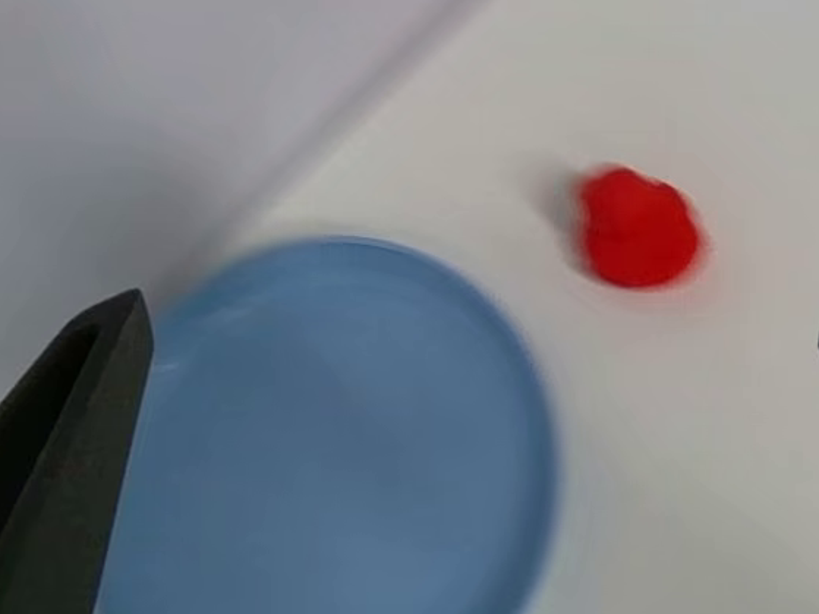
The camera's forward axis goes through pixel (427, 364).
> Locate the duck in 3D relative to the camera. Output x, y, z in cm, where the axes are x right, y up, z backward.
(7.9, 5.1, -35.4)
